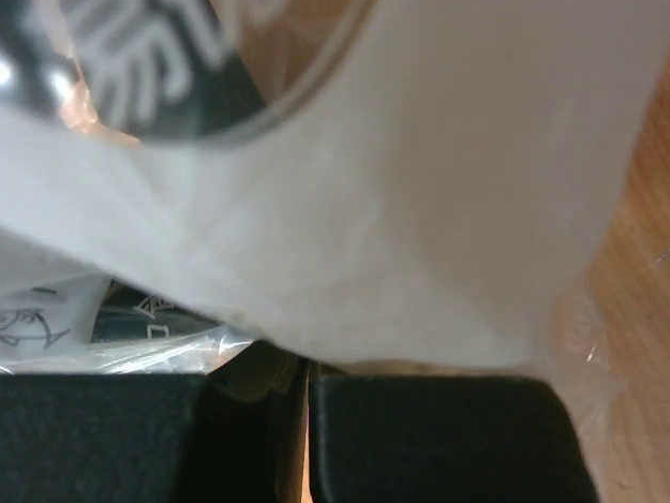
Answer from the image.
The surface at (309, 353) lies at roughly 9.2 cm from the camera.
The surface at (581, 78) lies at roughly 9.0 cm from the camera.
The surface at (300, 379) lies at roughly 7.9 cm from the camera.
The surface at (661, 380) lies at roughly 10.5 cm from the camera.
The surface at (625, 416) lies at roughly 11.4 cm from the camera.
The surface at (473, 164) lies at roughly 10.7 cm from the camera.
